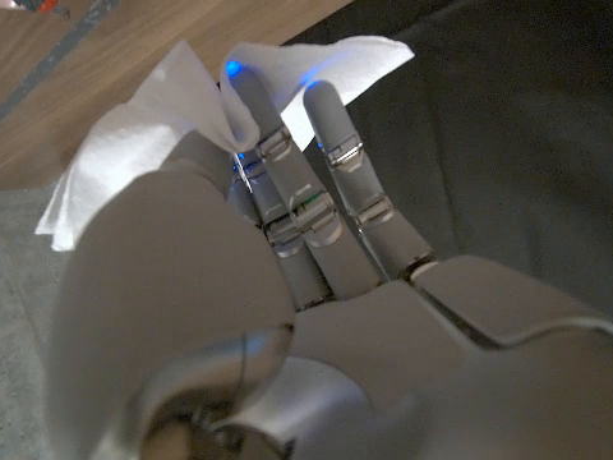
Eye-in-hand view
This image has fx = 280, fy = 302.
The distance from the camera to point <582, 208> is 39.2 centimeters.
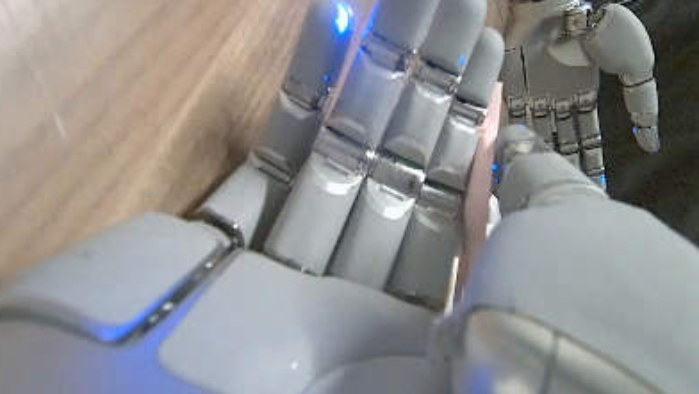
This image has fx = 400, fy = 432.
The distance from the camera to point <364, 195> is 10.6 centimeters.
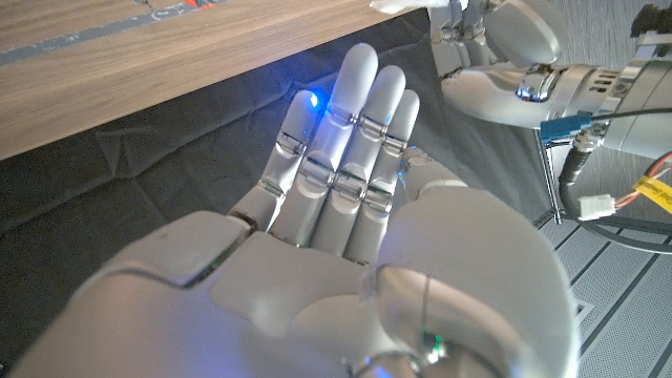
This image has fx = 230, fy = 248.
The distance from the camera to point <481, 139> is 77.4 centimeters.
